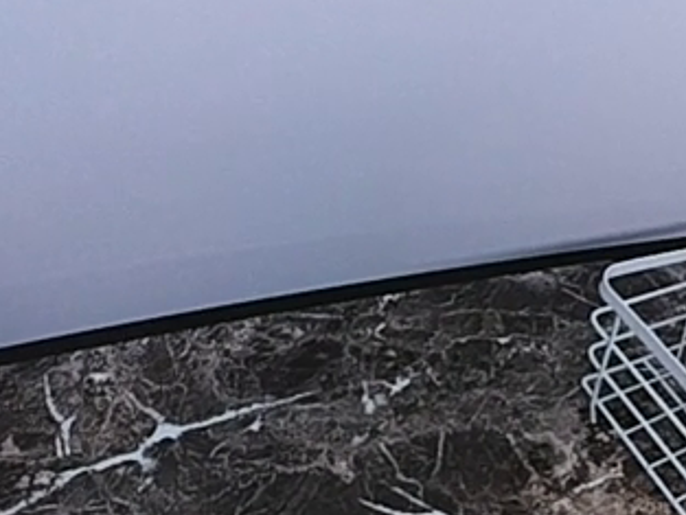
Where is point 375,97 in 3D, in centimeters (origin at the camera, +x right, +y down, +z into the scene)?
(2.1, -10.9, 50.8)

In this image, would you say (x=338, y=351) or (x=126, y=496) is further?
(x=338, y=351)

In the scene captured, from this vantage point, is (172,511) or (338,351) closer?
(172,511)

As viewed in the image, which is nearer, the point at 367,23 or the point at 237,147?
the point at 367,23

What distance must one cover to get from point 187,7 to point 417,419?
0.30m

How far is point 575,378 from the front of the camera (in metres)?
0.53

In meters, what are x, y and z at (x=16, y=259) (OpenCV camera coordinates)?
(-0.225, -0.004, 0.488)

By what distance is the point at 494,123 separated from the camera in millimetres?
556

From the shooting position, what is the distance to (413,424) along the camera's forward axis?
48.6cm

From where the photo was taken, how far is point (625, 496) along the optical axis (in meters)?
0.45

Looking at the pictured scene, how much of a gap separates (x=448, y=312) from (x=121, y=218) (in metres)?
0.25

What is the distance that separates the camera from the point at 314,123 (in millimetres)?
507

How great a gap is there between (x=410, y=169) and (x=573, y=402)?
208 mm

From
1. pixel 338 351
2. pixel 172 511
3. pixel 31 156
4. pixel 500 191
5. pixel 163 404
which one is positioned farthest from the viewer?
pixel 500 191

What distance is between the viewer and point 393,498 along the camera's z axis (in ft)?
1.44

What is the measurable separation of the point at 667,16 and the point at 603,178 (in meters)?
0.16

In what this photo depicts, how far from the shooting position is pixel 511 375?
52.6 centimetres

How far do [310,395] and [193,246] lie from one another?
137mm

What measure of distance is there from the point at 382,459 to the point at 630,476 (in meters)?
0.17

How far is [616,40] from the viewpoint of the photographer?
536 millimetres

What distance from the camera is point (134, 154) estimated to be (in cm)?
47.3

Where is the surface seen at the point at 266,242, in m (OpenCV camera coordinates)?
(-0.057, -0.012, 0.557)

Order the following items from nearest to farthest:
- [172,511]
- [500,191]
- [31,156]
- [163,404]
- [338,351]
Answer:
[172,511], [31,156], [163,404], [338,351], [500,191]
